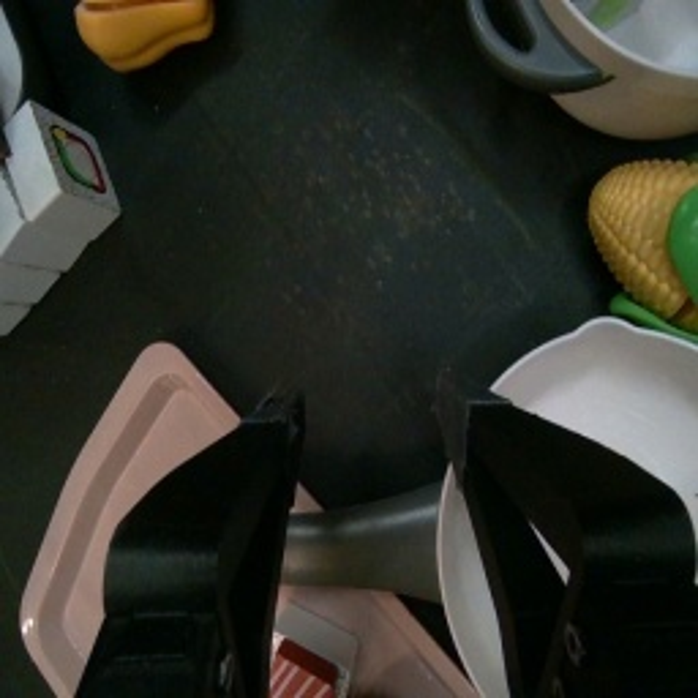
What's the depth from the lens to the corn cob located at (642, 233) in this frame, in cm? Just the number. 14.0
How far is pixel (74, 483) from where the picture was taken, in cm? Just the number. 21.6
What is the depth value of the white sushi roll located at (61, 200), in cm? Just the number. 20.1
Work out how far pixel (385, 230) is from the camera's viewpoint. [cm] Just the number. 19.2
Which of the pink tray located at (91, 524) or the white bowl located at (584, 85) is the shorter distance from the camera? white bowl
